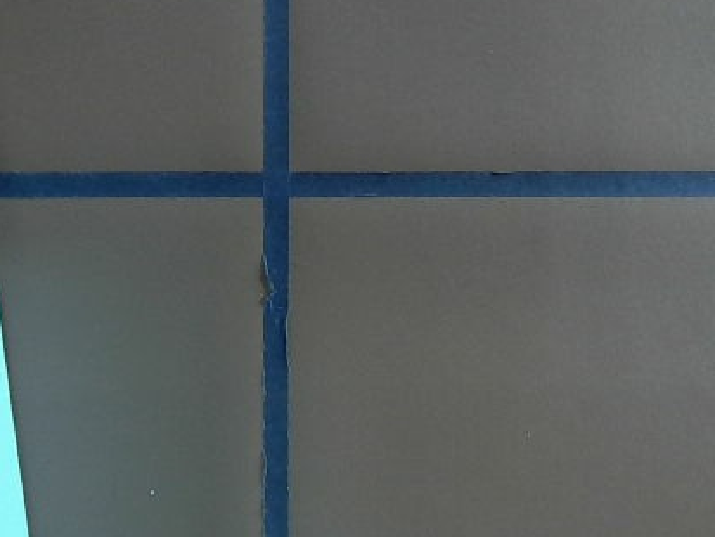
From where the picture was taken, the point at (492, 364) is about 315 mm away.
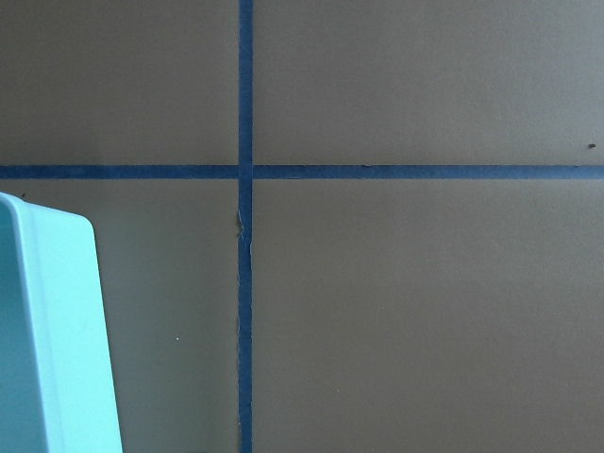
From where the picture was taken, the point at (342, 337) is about 319 mm away.
